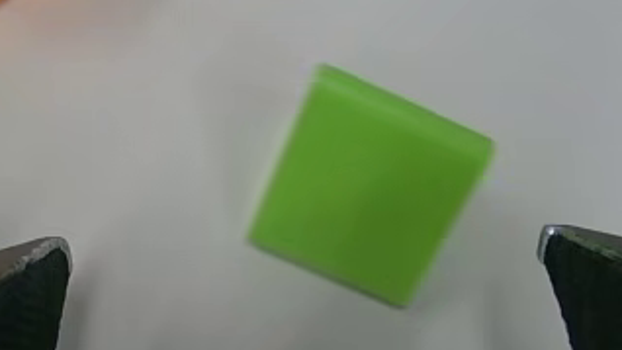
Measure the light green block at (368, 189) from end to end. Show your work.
Actual size: about 2.7 cm
Edge pixels: (282, 151), (451, 227)
Size in pixels = sqrt((451 - 282)^2 + (227 - 151)^2) = 185 px
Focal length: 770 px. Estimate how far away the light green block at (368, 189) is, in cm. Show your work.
Depth = focal length * actual size / size in pixels = 770 * 2.7 / 185 = 11.2 cm
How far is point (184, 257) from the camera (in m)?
0.121
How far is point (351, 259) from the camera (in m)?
0.120
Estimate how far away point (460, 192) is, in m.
0.108
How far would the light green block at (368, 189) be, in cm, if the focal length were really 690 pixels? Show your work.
Depth = focal length * actual size / size in pixels = 690 * 2.7 / 185 = 10.1 cm
